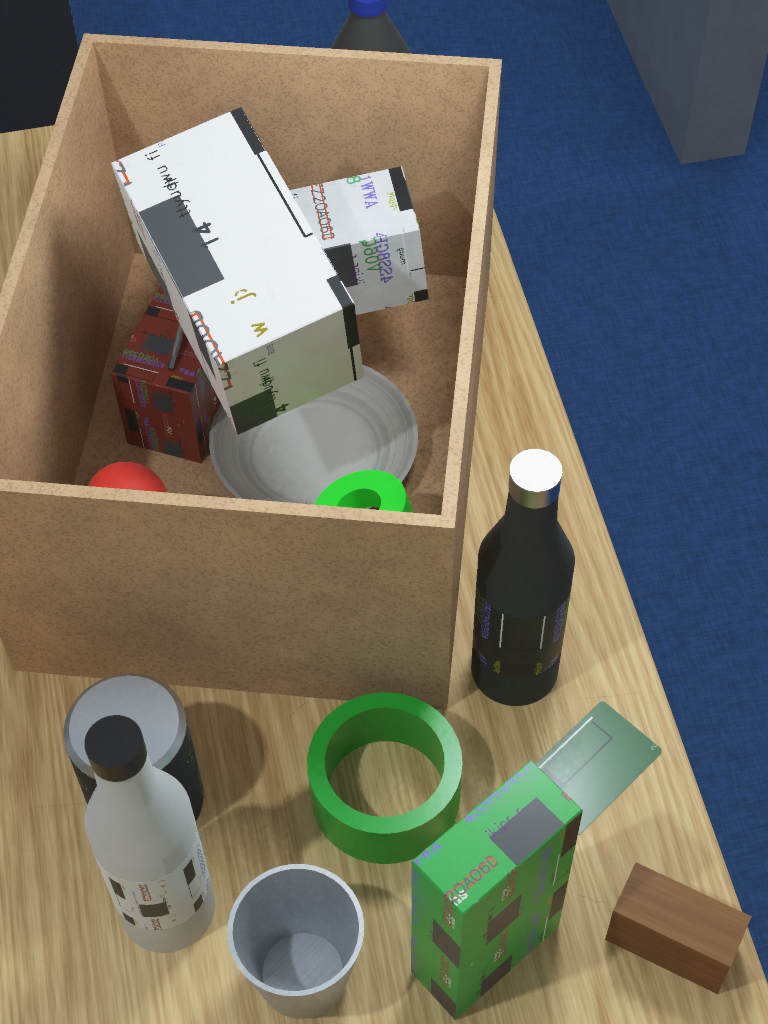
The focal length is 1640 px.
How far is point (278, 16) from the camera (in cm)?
281.2
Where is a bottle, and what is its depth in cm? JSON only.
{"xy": [146, 841], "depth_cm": 89.5}
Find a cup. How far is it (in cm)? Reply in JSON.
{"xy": [297, 937], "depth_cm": 101.9}
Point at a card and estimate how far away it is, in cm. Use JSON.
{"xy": [598, 760], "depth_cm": 108.8}
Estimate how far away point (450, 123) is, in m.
1.199
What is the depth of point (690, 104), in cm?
249.6
